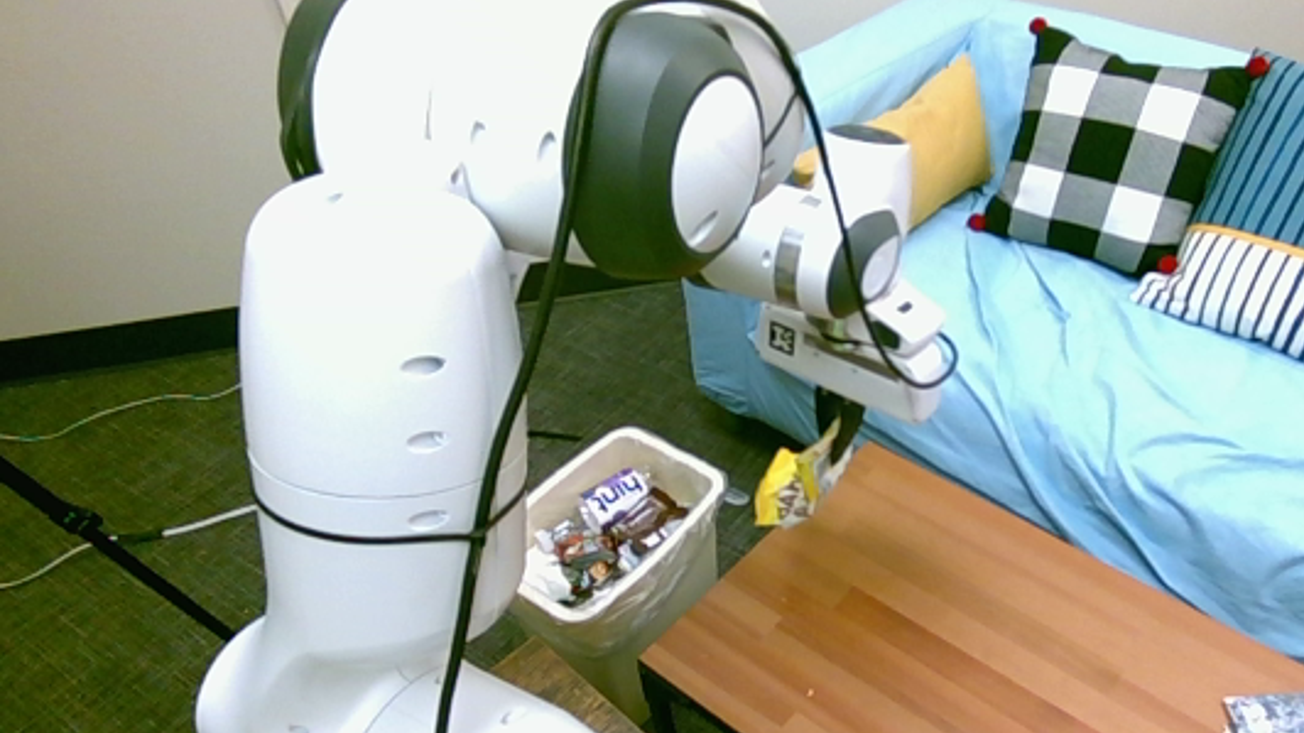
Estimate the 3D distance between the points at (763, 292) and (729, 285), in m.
0.033
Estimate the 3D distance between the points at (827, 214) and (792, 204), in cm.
3.0
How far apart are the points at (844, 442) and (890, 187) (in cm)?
28.2
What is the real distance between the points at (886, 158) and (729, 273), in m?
0.155
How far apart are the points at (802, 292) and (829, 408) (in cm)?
22.6
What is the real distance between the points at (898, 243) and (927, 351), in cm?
12.5
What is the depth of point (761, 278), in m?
0.757
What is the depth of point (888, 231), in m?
0.742
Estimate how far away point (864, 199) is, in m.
0.741
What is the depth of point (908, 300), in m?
0.861
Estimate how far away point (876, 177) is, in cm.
75.5
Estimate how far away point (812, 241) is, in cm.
72.5
